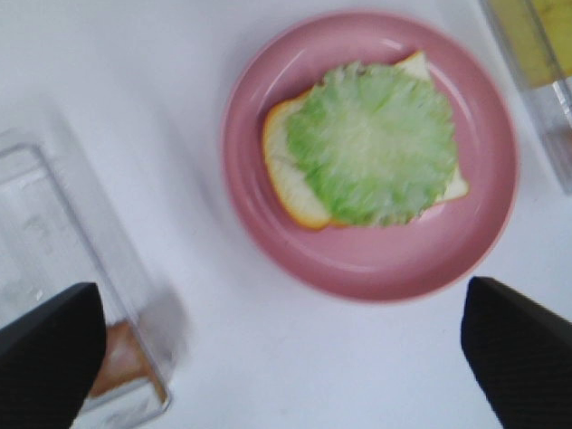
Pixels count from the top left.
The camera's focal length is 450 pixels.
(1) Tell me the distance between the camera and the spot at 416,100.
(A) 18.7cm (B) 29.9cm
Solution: B
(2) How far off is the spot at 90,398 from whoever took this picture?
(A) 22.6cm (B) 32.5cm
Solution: B
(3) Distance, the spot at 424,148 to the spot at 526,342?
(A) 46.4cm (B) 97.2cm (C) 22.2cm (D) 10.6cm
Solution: C
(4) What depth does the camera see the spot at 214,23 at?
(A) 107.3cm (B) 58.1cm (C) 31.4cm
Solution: C
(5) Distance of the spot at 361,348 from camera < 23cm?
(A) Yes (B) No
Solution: B
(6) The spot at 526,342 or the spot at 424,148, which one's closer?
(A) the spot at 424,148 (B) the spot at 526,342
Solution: B
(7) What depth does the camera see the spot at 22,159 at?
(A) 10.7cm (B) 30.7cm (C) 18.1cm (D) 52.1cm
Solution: B
